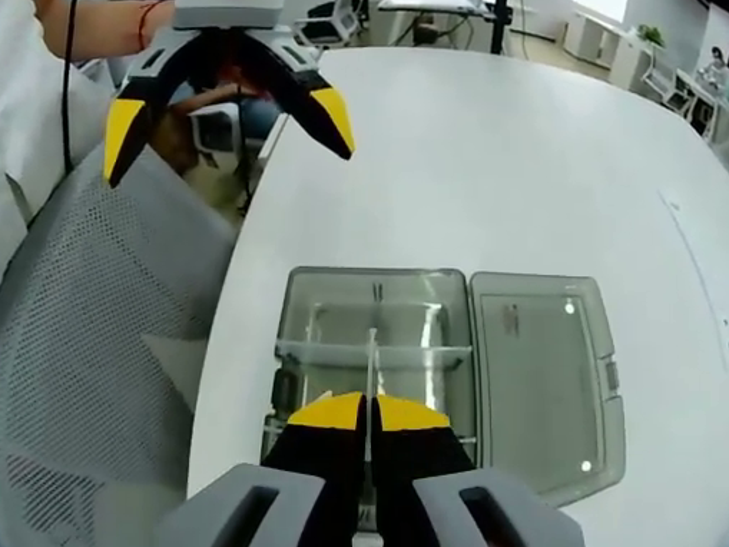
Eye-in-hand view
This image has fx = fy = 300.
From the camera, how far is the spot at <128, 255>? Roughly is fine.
~19 centimeters

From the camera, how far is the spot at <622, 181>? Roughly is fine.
~29 centimeters

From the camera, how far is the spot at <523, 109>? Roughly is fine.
~38 centimeters

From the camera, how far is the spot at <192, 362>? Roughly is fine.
~22 centimeters

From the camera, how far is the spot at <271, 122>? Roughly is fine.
~90 centimeters

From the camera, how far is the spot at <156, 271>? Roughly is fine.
~21 centimeters

